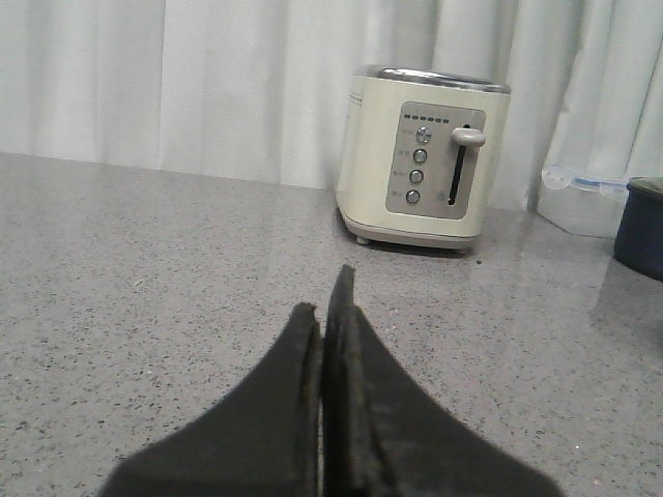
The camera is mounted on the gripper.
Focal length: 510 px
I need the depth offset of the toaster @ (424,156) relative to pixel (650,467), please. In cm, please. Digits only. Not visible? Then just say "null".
23.2
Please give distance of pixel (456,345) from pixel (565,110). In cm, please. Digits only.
54.3
